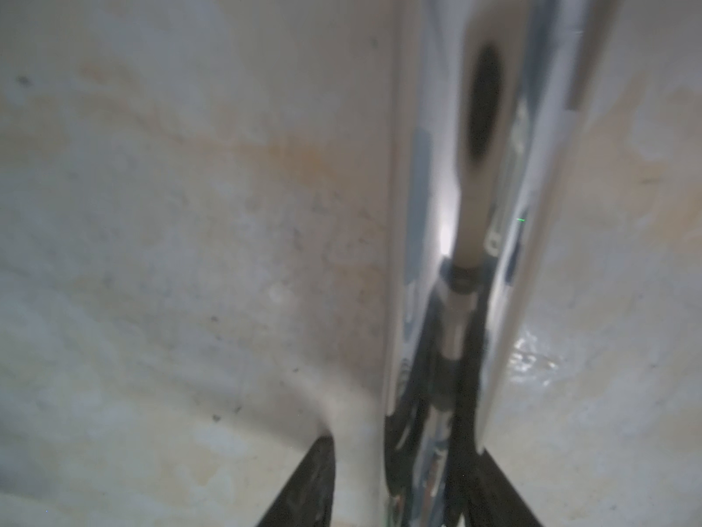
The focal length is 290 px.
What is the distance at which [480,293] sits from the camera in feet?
0.208

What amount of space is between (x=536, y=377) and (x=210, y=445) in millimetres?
101

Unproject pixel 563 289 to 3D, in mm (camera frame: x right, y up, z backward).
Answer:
(50, -6, -63)

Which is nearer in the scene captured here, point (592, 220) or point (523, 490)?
point (592, 220)

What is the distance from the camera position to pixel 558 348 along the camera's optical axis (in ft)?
0.231

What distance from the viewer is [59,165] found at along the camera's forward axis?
6.2cm

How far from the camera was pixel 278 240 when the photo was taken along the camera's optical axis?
64 mm

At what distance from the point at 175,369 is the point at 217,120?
61 millimetres

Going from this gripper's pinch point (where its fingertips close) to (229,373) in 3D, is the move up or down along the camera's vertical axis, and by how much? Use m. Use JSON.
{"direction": "up", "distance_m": 0.025}

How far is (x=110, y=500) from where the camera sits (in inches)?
4.57

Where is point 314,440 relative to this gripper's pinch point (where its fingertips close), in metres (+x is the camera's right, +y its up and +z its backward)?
(-0.022, 0.001, 0.000)

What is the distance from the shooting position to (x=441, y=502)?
82mm

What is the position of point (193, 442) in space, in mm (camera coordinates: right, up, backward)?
(-49, -52, -97)

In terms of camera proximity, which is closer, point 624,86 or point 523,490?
point 624,86

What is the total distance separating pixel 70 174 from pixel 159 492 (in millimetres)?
106

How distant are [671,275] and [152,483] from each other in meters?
0.166

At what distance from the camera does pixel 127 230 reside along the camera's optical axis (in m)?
0.067

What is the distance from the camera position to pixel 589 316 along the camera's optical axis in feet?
0.215

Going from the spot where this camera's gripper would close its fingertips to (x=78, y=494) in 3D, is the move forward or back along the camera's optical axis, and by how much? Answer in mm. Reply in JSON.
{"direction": "forward", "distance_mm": 22}

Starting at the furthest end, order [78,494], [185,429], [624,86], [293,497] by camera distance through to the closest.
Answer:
[78,494] > [185,429] > [293,497] > [624,86]

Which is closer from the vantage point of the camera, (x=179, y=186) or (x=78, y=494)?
(x=179, y=186)

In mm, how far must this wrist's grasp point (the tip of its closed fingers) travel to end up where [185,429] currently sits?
61

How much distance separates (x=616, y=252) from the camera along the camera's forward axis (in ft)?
0.191

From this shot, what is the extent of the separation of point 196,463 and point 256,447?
2.3 cm

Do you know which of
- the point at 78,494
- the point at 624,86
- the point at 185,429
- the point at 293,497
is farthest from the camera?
the point at 78,494

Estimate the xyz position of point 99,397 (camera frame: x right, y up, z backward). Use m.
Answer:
(-0.070, -0.035, -0.091)

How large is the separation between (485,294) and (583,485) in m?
0.094
